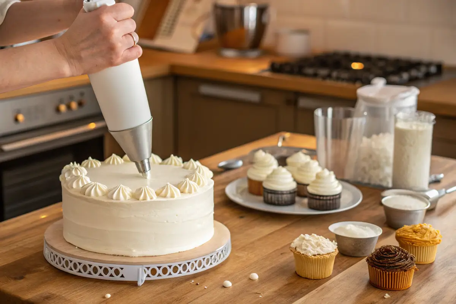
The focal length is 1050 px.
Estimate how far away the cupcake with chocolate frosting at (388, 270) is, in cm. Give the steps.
Opposite edges: (368, 269), (417, 269)
True size ≈ 6.9 cm
Apparent size = 417 - 368 = 49 px
Depth = focal length · true size / apparent size = 1050 · 6.9 / 49 = 147.9 cm
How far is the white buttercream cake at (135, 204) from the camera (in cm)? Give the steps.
Opposite edges: (62, 204), (213, 204)
True size ≈ 22.0 cm
Apparent size = 213 - 62 = 151 px
Depth = focal length · true size / apparent size = 1050 · 22.0 / 151 = 153.0 cm
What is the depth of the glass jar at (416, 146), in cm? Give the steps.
Opposite edges: (417, 110), (409, 189)
True size ≈ 13.6 cm
Apparent size = √((417 - 409)² + (189 - 110)²) = 79 px
Depth = focal length · true size / apparent size = 1050 · 13.6 / 79 = 180.8 cm
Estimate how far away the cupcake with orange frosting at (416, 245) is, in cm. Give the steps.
Opposite edges: (395, 237), (441, 237)
True size ≈ 6.9 cm
Apparent size = 441 - 395 = 46 px
Depth = focal length · true size / apparent size = 1050 · 6.9 / 46 = 157.5 cm
